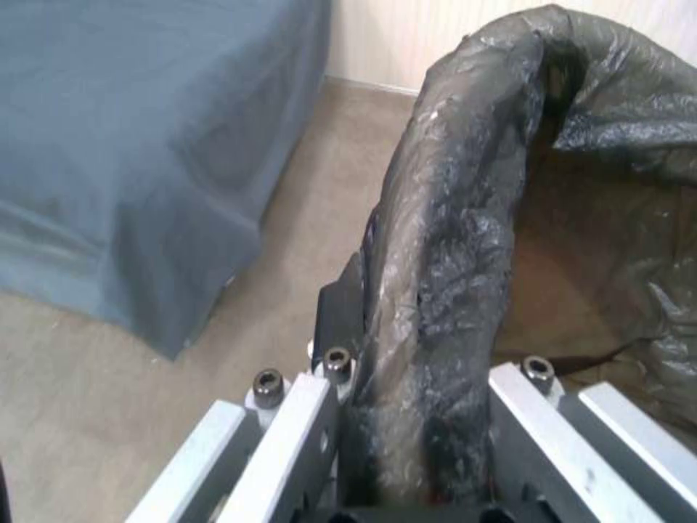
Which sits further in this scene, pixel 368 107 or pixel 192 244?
pixel 368 107

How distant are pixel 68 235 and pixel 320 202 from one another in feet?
1.693

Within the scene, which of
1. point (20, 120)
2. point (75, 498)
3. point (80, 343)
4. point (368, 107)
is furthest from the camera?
point (368, 107)

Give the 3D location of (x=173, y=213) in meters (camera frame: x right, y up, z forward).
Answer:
(-0.192, 0.042, 0.389)

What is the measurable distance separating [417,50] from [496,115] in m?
1.004

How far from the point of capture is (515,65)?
0.408ft

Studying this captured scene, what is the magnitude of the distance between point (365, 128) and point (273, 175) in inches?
17.22

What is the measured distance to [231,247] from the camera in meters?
0.467

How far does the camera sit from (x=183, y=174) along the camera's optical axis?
397 millimetres

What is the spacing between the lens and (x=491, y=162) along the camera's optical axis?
0.381 ft

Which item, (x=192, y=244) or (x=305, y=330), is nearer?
(x=192, y=244)

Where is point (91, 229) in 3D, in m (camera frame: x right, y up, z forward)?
(-0.245, 0.025, 0.336)

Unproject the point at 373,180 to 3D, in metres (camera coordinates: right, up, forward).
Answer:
(0.062, 0.151, 0.858)

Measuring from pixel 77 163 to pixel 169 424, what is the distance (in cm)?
31.6

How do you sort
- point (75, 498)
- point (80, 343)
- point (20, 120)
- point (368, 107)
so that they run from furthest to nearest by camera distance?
point (368, 107) > point (80, 343) > point (75, 498) > point (20, 120)

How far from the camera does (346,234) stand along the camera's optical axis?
754 mm

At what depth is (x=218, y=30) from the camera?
52.1 centimetres

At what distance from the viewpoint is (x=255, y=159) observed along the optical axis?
55.8 cm

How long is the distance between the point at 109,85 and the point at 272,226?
1.234ft

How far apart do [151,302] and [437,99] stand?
38.4 centimetres

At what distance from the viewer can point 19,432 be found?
514 mm

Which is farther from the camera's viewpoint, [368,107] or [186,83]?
[368,107]

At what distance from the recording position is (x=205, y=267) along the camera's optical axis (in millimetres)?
446
